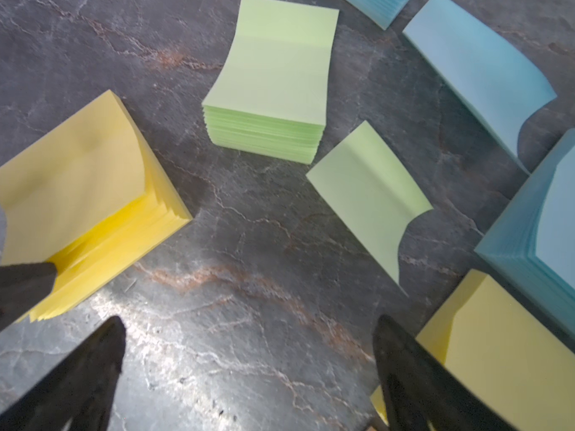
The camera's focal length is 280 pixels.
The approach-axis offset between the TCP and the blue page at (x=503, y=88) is 8 centimetres.
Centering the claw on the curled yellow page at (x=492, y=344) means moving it 11 centimetres right and 3 centimetres down.
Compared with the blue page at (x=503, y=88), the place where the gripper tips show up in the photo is lower.
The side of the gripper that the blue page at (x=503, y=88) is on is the right.
